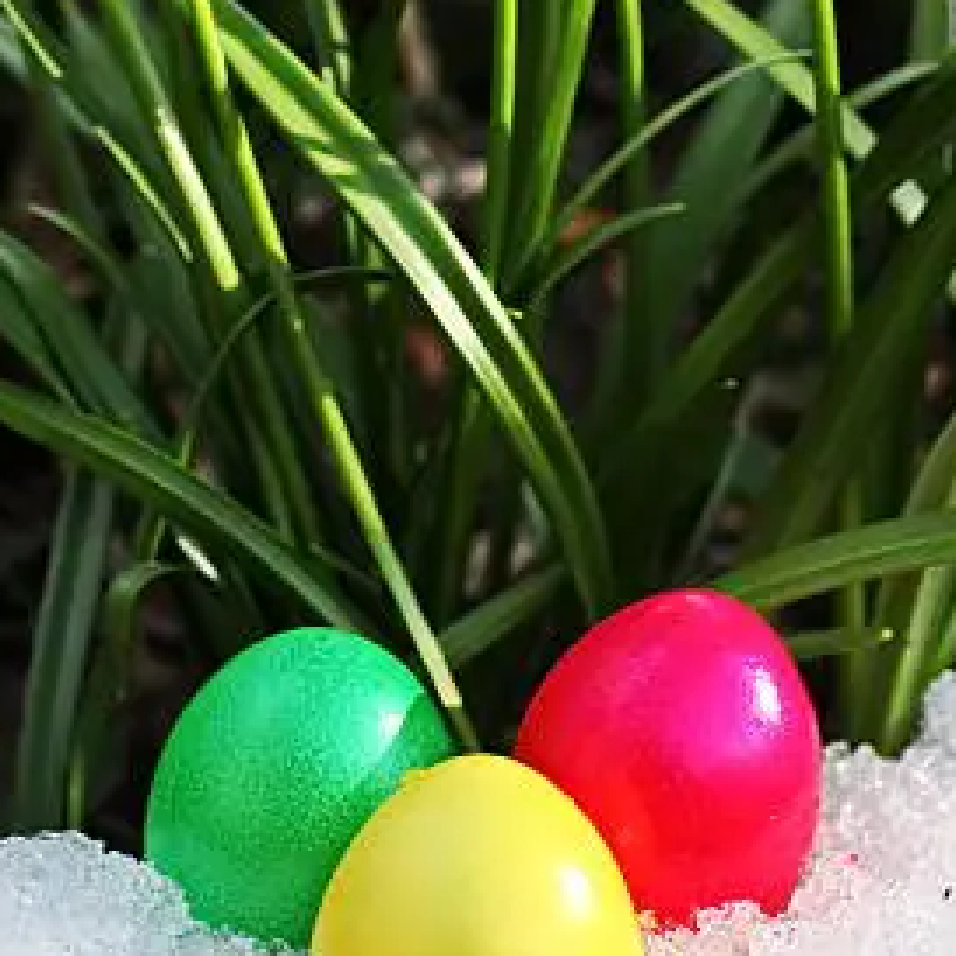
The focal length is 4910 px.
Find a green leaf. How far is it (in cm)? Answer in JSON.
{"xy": [425, 278], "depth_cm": 71.5}
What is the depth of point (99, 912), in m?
0.703
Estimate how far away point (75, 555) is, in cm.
76.3
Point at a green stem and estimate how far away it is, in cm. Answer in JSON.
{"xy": [824, 131], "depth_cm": 72.8}
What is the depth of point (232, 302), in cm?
73.2
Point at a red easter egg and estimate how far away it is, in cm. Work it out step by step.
Location: (684, 751)
Edge pixels: (618, 611), (768, 912)
Size in pixels = √((768 − 618)² + (912 − 611)²) = 336 px
Physical size ≈ 4.8 cm
Depth = focal length × physical size ÷ size in pixels = 4910 × 4.8 ÷ 336 = 70.1 cm
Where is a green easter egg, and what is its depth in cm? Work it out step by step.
Location: (285, 775)
Edge pixels: (190, 908), (379, 649)
Size in pixels = √((379 − 190)² + (908 − 649)²) = 321 px
Physical size ≈ 4.5 cm
Depth = focal length × physical size ÷ size in pixels = 4910 × 4.5 ÷ 321 = 68.8 cm
